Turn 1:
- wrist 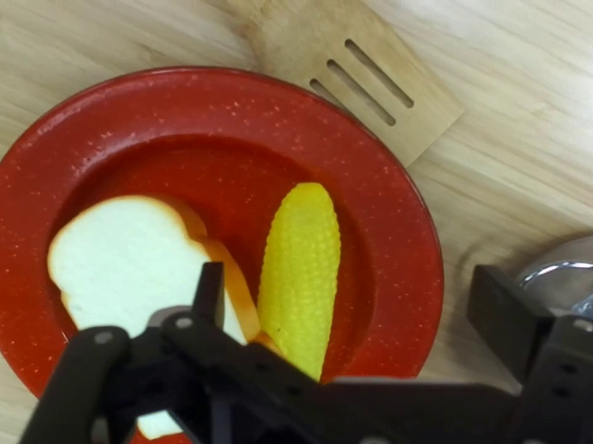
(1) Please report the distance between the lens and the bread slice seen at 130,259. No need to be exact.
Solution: Estimated at 9 inches.
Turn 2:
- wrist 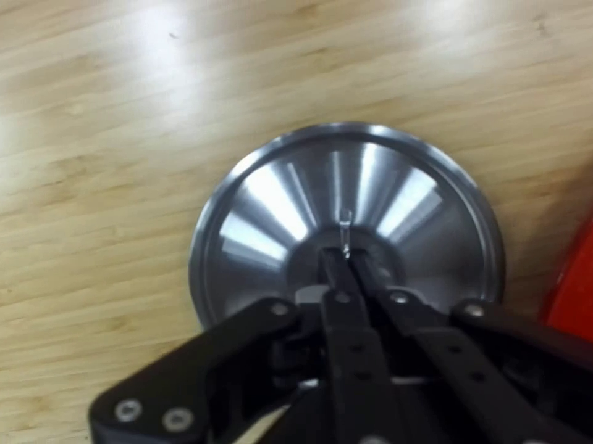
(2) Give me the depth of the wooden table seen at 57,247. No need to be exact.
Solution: The camera is 7 inches from the wooden table seen at 57,247.
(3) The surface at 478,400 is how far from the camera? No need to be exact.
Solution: 3 inches, roughly.
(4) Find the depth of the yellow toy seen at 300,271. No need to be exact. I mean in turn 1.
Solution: The depth is 9 inches.
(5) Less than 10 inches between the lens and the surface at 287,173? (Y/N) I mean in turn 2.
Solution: Y
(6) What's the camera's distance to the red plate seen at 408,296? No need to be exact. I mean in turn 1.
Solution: Around 10 inches.
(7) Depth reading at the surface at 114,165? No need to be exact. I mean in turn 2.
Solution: Around 7 inches.
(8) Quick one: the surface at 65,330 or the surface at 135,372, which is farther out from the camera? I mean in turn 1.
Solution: That would be the surface at 65,330.
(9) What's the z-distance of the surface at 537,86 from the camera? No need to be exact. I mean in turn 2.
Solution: 7 inches, roughly.
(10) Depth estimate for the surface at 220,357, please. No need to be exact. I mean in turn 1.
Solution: The camera is 4 inches from the surface at 220,357.
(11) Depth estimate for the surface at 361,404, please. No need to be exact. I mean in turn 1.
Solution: I'd estimate 3 inches.
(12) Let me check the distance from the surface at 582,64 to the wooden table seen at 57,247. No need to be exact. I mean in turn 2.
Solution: Straight line: 8 inches.
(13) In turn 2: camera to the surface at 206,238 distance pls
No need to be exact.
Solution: The camera is 7 inches from the surface at 206,238.
